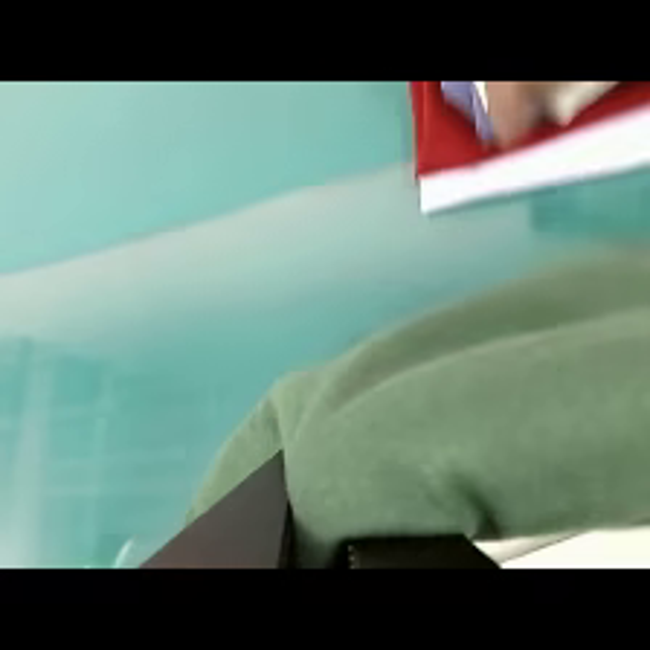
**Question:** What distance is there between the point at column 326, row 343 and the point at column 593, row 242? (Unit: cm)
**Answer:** About 19.4 cm apart.

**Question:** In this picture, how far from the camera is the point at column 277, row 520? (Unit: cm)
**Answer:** The point at column 277, row 520 sits about 12.3 cm away.

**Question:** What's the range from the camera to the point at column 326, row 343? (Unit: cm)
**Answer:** 50.1 cm or so.

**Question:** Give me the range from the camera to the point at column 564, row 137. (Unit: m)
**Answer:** Around 0.454 m.

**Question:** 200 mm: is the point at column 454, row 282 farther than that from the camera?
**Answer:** Yes

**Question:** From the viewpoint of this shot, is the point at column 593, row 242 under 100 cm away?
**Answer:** Yes

